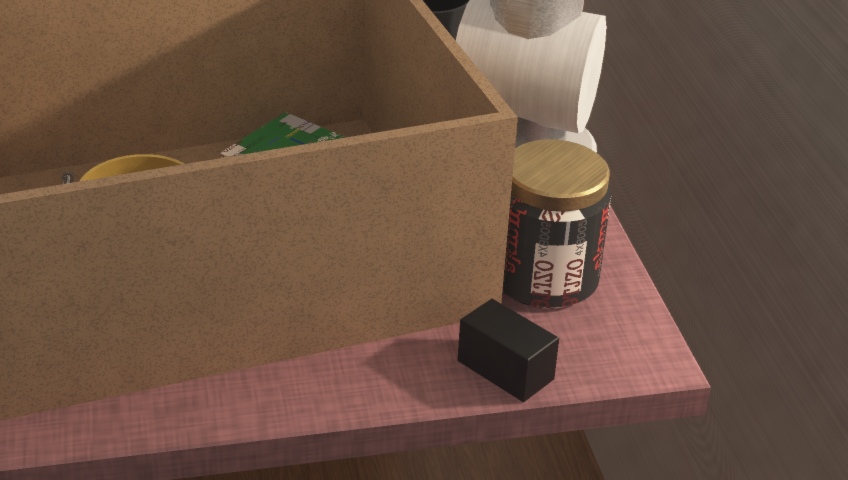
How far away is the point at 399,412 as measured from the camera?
931 millimetres

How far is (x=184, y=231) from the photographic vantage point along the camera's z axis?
876 mm

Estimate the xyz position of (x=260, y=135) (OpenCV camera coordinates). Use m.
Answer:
(-0.136, -0.087, 1.146)

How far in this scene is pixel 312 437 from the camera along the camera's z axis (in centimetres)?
91.5

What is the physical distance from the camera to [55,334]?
0.886m

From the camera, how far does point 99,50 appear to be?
110.4cm

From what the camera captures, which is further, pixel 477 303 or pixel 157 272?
pixel 477 303

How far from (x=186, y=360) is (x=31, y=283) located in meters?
0.128

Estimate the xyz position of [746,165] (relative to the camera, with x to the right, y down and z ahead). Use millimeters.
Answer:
(364, -84, 1550)

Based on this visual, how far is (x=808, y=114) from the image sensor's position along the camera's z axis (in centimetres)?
139.3

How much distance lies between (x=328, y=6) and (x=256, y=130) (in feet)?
0.396

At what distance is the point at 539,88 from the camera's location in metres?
1.067

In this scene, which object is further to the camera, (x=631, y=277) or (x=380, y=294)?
(x=631, y=277)

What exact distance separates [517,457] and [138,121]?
1221 millimetres

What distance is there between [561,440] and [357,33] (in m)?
1.220

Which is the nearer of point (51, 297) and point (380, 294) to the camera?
point (51, 297)

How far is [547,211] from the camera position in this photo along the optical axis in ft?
3.198
